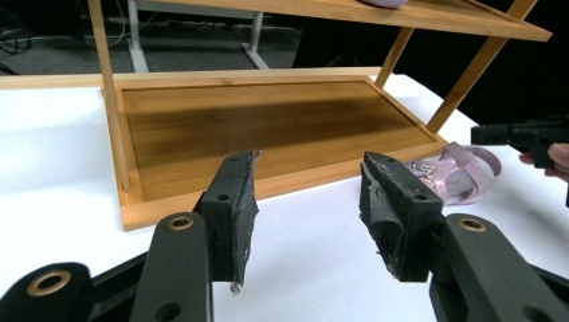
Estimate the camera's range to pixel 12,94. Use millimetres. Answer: Approx. 326 mm
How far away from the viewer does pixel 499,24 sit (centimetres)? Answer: Approx. 28.6 cm
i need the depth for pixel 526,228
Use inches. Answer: Approx. 14.7 in
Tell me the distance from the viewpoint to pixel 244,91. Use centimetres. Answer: Approx. 43.7 cm
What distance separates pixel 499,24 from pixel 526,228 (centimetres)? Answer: Approx. 25.8 cm
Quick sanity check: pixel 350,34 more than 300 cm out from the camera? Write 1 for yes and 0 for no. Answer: 0
